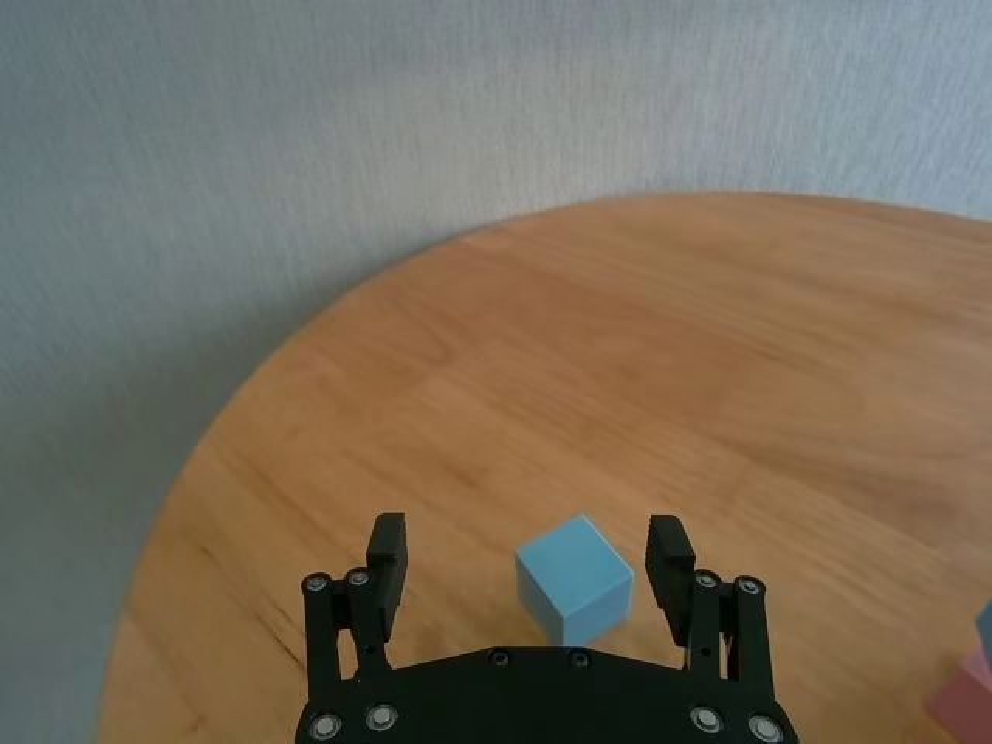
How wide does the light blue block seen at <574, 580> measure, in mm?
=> The light blue block seen at <574, 580>: about 39 millimeters.
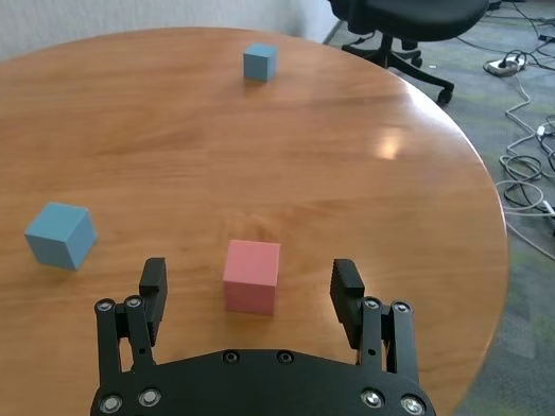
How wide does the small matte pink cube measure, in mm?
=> The small matte pink cube: about 29 millimeters.
